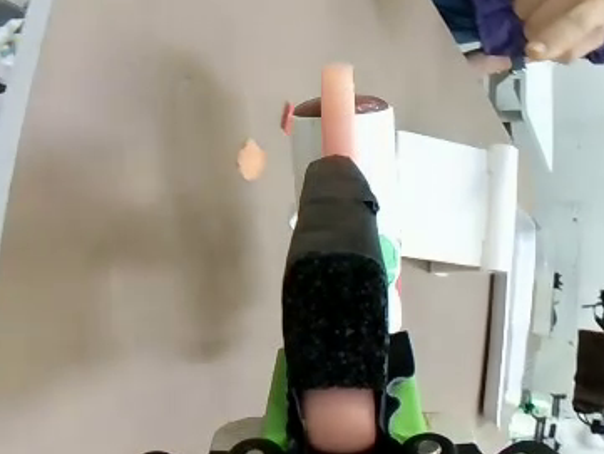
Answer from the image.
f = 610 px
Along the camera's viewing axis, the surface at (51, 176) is 19.7 centimetres out.
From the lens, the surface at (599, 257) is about 381.6 centimetres away.
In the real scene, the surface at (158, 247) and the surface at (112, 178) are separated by 3.9 centimetres, point to point.
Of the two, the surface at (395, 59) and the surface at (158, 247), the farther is the surface at (395, 59).
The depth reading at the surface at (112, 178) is 22.3 centimetres.
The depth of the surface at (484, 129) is 81.4 centimetres.
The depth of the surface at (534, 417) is 231.0 centimetres.
